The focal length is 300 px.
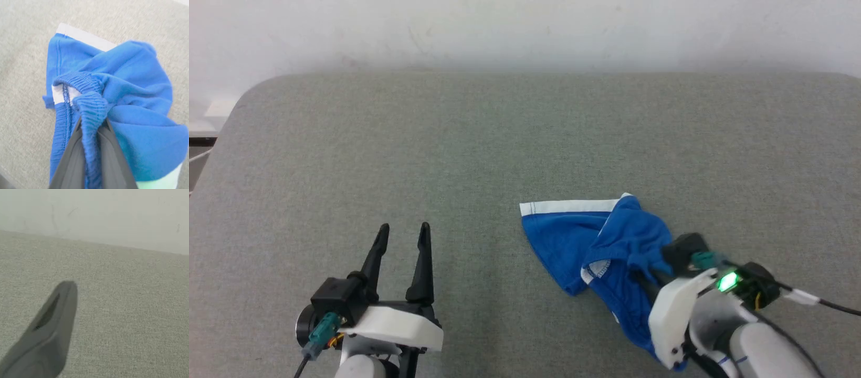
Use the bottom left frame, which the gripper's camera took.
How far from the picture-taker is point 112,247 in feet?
1.501

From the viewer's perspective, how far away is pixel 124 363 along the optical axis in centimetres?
26.1

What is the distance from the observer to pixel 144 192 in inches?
22.78

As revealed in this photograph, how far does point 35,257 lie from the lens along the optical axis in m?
0.409

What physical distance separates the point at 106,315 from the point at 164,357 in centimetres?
7.4

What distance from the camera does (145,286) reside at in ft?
1.193

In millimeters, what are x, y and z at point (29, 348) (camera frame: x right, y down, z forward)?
(-16, 16, 80)

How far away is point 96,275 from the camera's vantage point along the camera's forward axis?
0.379 metres

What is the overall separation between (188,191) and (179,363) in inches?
16.30

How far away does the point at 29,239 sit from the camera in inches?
18.09

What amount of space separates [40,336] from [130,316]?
0.233 meters

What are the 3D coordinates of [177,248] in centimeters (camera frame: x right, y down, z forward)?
(18.3, -7.6, 64.5)

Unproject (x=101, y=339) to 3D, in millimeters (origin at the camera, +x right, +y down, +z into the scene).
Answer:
(7, 50, 282)

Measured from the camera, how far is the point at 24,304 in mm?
317

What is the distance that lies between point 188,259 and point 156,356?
0.227 m

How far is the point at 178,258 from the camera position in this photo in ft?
1.478
